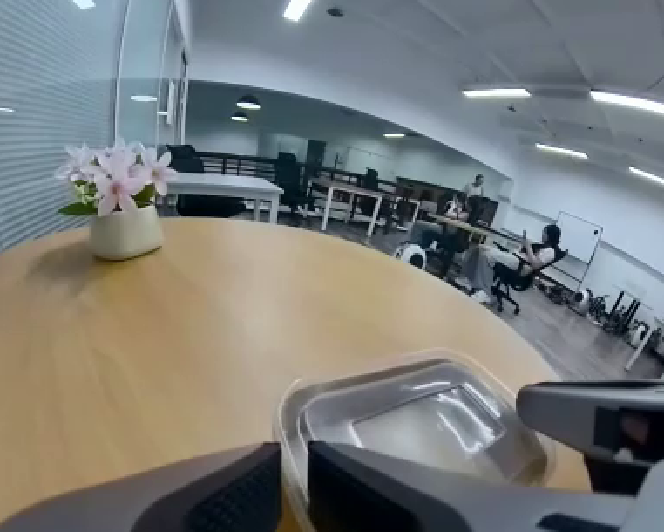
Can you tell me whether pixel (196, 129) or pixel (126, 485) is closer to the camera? Pixel (126, 485)
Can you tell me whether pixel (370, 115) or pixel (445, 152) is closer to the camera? Pixel (370, 115)
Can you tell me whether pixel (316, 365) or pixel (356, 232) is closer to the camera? Pixel (316, 365)
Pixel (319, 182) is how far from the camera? 4.30 metres
